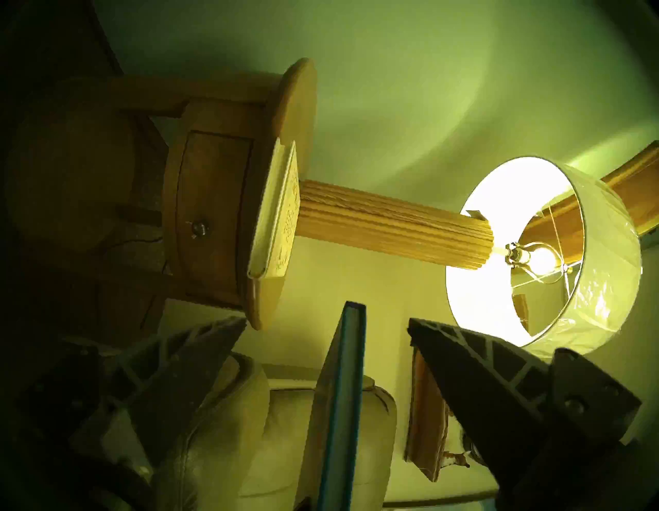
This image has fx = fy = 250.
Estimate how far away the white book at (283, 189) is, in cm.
23.4
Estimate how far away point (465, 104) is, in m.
0.575
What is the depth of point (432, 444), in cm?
99.4
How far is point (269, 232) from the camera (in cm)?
22.2
